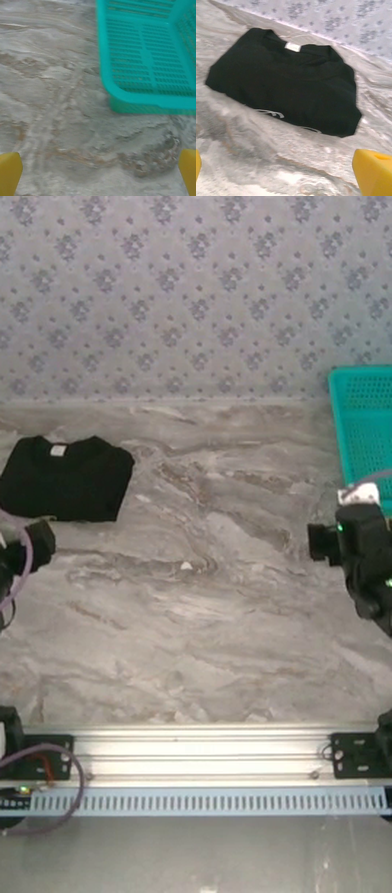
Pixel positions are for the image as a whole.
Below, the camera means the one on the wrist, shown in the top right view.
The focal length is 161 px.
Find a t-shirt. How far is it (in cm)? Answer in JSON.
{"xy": [284, 86], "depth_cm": 26.1}
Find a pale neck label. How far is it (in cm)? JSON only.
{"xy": [292, 46], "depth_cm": 31.2}
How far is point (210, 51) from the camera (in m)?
0.320
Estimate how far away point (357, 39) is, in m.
0.485
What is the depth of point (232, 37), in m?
0.362
